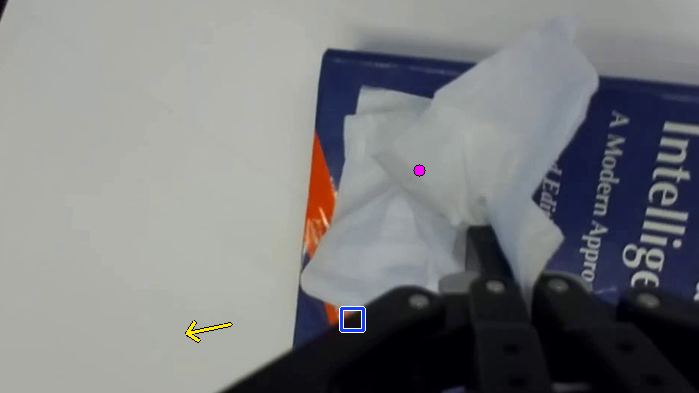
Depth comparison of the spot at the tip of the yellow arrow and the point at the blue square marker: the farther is the spot at the tip of the yellow arrow.
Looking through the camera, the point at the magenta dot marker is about 17.4 centimetres away.
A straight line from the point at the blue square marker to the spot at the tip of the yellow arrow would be 28.6 centimetres long.
